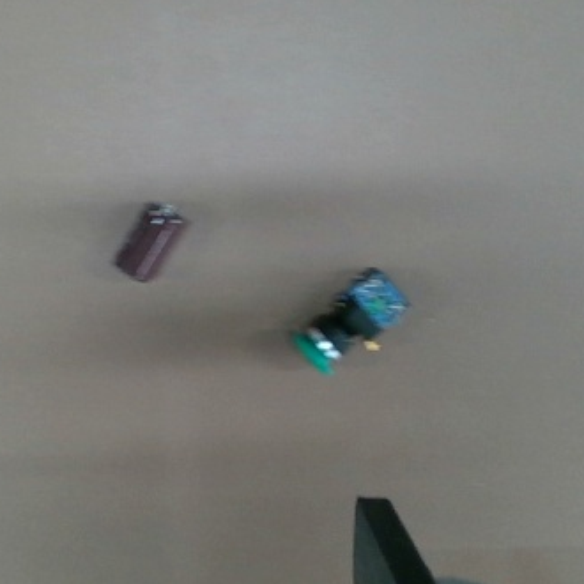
**Sideways distance, fingertips to the green-capped switch at (349,321)?**
11.4 centimetres right

**If the hand keeps moving straight where it points, how far until the fingertips are level with the green-capped switch at (349,321)?**
approximately 31.1 centimetres

